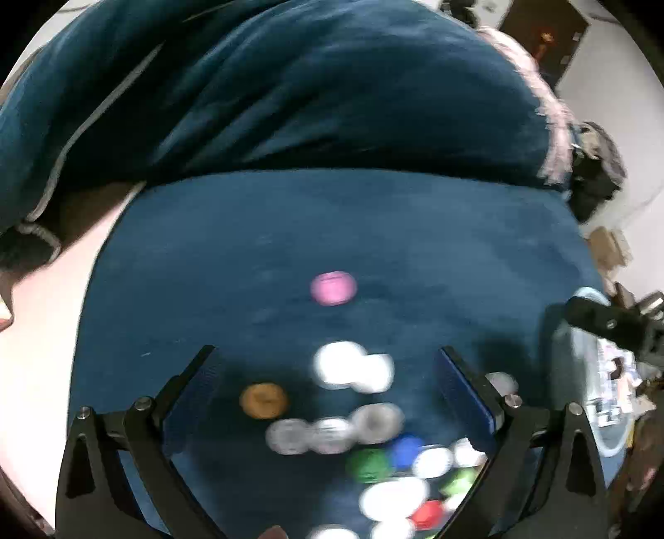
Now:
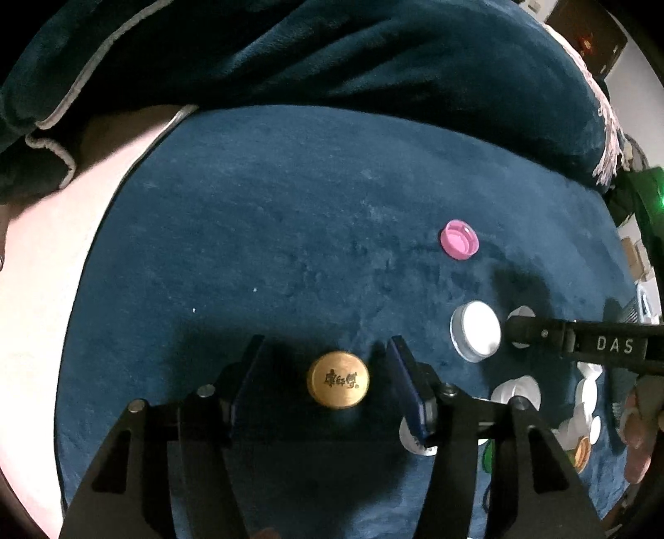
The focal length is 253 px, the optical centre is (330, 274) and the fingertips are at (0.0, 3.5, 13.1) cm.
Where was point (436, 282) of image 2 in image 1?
[306, 328]
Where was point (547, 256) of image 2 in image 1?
[456, 281]
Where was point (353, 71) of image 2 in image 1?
[257, 140]
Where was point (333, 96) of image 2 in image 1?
[247, 163]
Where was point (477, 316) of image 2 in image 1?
[335, 355]
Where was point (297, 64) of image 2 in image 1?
[212, 142]
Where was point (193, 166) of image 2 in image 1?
[143, 246]
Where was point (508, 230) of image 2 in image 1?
[406, 265]
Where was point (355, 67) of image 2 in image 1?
[258, 136]
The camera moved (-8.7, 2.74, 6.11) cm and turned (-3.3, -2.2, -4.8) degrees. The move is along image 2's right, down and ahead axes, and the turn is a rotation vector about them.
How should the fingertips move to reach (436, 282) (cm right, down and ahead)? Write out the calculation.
Match in image 1: (306, 328)
Lens distortion: small
Without the rotation = (306, 328) rotated by (3.3, 2.2, 4.8) degrees = (312, 311)
Shift in x = 312 - 436 = -124 px
Pixels from centre = 312 - 330 = -18 px
Depth = (focal length · move right - pixels from centre · move ahead) / shift = (253 · (-8.7) - (-18) · 6.11) / (-124) = (-2201.1 - (-109.98)) / (-124) = -2091.12 / (-124) = 16.9 cm
Right of the camera ≈ 7.6 cm
Down from the camera ≈ 0.6 cm
From the fingertips = (right, down, depth) - fingertips = (7.6, 0.6, 16.9) - (0.0, 3.5, 13.1) = (7.6, -2.9, 3.8) cm
Would closing now pinch that exact spot? no
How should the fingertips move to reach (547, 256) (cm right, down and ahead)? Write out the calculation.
Match in image 1: (456, 281)
Lens distortion: too large to triangulate
Depth by eye ≈ 20.9 cm
Right of the camera ≈ 24.8 cm
Down from the camera ≈ -2.1 cm
From the fingertips = (right, down, depth) - fingertips = (24.8, -2.1, 20.9) - (0.0, 3.5, 13.1) = (24.8, -5.6, 7.8) cm
Would closing now pinch that exact spot? no
